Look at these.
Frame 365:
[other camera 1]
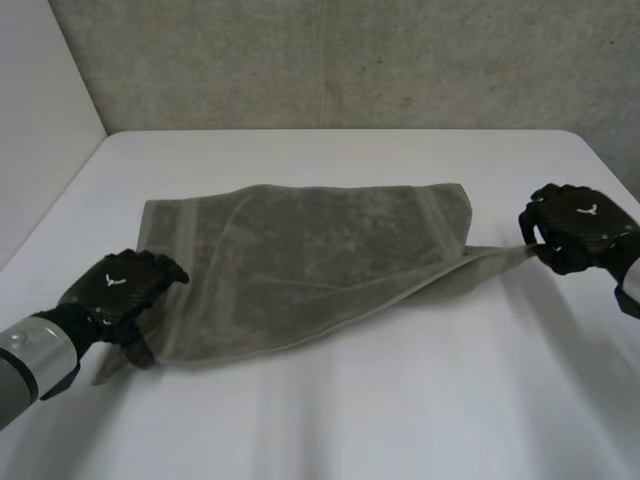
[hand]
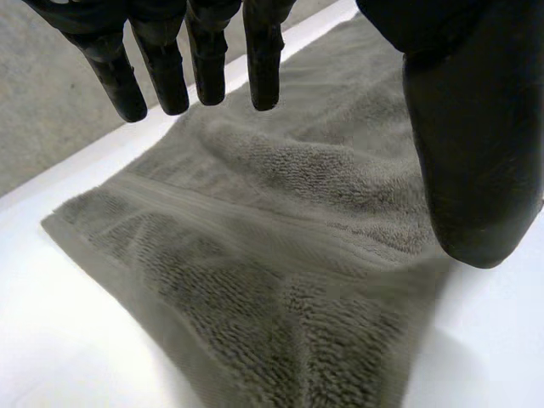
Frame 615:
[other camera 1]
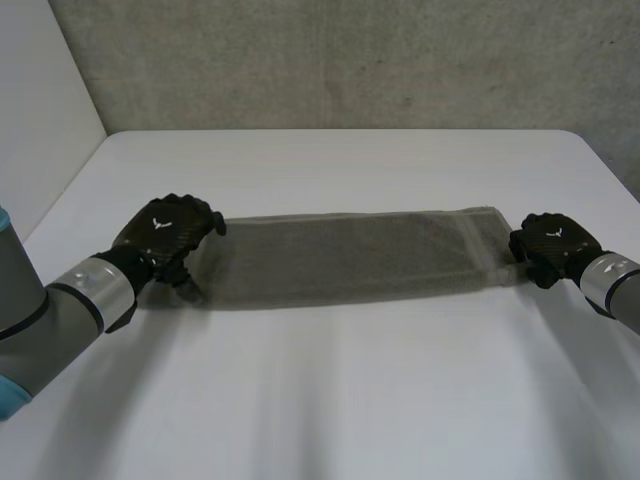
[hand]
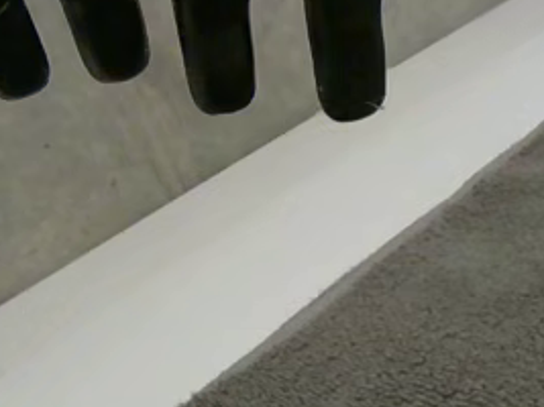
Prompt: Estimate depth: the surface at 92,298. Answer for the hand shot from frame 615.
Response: Around 576 mm

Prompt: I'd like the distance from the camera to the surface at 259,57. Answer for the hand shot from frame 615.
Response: Around 749 mm

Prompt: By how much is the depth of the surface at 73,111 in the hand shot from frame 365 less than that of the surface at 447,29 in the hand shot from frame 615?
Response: 230 mm

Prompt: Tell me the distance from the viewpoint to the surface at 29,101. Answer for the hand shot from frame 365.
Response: Around 577 mm

